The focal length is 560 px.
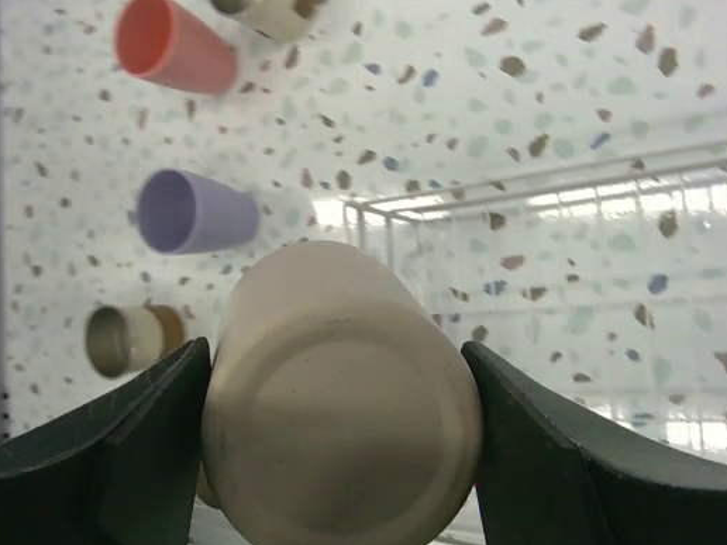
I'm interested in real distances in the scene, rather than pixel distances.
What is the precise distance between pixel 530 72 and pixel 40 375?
703 millimetres

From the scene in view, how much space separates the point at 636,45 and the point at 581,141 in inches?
3.08

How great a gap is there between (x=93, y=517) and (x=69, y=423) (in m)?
0.02

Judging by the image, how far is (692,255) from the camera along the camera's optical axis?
413mm

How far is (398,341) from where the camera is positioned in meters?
0.11

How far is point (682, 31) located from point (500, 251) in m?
0.21

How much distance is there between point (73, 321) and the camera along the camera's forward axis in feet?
2.29

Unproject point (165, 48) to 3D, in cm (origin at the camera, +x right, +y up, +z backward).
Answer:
(-19.7, 22.3, -54.8)

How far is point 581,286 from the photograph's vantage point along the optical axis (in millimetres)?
445

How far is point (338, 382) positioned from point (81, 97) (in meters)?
0.72

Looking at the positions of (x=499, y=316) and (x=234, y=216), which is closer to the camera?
(x=499, y=316)

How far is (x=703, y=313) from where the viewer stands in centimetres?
41.0

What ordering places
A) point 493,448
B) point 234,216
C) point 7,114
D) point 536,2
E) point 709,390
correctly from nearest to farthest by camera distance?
point 493,448, point 709,390, point 536,2, point 234,216, point 7,114

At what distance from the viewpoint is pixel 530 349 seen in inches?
18.16

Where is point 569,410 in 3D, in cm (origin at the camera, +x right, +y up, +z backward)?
(3.5, -2.4, -9.5)

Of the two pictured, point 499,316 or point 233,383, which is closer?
point 233,383

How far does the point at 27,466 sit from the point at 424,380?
0.07 meters

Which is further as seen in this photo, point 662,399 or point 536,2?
point 536,2

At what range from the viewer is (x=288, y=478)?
0.11 m

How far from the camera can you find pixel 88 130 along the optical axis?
26.88 inches

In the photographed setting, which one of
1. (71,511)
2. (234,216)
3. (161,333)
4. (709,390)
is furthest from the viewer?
(161,333)

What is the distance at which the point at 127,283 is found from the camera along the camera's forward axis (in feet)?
2.15

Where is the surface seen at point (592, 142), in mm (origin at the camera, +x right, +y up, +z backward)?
(179, 101, -442)
